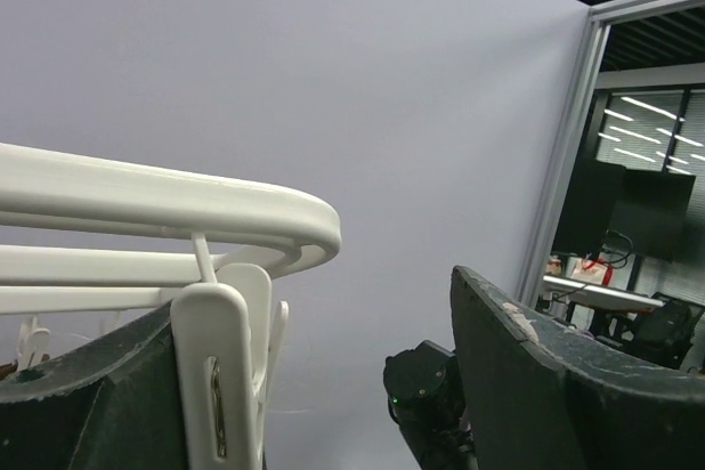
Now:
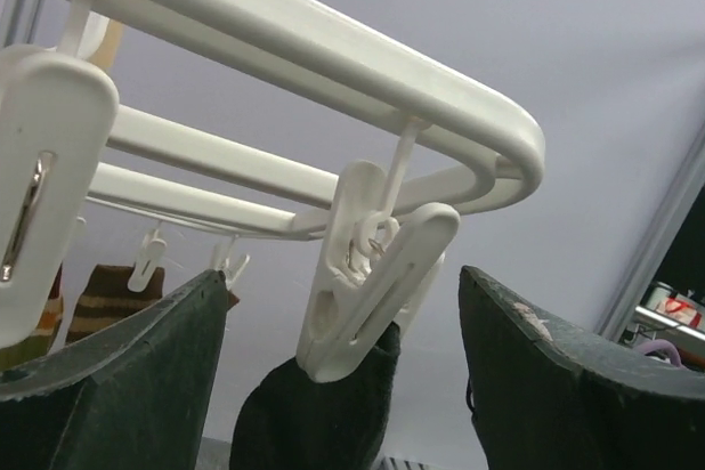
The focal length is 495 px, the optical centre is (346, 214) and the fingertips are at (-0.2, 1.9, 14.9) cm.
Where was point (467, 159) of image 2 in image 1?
[265, 243]
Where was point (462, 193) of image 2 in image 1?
[277, 261]
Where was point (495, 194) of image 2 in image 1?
[306, 258]
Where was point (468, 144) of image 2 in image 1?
[258, 236]
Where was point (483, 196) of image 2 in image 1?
[297, 261]
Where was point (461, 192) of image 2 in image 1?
[276, 261]
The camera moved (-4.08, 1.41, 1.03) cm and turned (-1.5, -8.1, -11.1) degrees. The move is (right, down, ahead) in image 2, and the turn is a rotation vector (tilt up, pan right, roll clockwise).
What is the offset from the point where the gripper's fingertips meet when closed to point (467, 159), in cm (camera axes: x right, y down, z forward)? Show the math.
Same point in image 1: (265, 243)
Lens distortion: small
Without the rotation = (265, 243) rotated by (1.5, 8.1, 11.1) degrees = (333, 221)
Disparity in x = 333 - 467 = -134 px
Pixels from centre = 333 - 346 = -13 px
Depth = (focal length * move right - pixels from centre * move ahead) / disparity = (495 * (-4.08) - (-13) * 1.03) / (-134) = (-2019.6 - (-13.39)) / (-134) = -2006.21 / (-134) = 15.0 cm
Right of the camera = (x - centre x) * depth / focal length = (467 - 346) * 15.0 / 495 = 3.7 cm
Down from the camera = (y - centre y) * depth / focal length = (159 - 214) * 15.0 / 495 = -1.7 cm
From the fingertips = (right, down, depth) - fingertips = (3.7, -1.7, 15.0) - (-0.2, 1.9, 14.9) = (3.9, -3.6, 0.1) cm
Between the fingers? no
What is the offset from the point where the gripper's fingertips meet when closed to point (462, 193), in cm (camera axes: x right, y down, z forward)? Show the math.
Same point in image 1: (277, 261)
Lens distortion: small
Without the rotation = (277, 261) rotated by (1.5, 8.1, 11.1) degrees = (341, 240)
Disparity in x = 341 - 462 = -121 px
Pixels from centre = 341 - 346 = -5 px
Depth = (focal length * move right - pixels from centre * move ahead) / disparity = (495 * (-4.08) - (-5) * 1.03) / (-121) = (-2019.6 - (-5.15)) / (-121) = -2014.45 / (-121) = 16.6 cm
Right of the camera = (x - centre x) * depth / focal length = (462 - 346) * 16.6 / 495 = 3.9 cm
Down from the camera = (y - centre y) * depth / focal length = (193 - 214) * 16.6 / 495 = -0.7 cm
From the fingertips = (right, down, depth) - fingertips = (3.9, -0.7, 16.6) - (-0.2, 1.9, 14.9) = (4.1, -2.6, 1.7) cm
Between the fingers? no
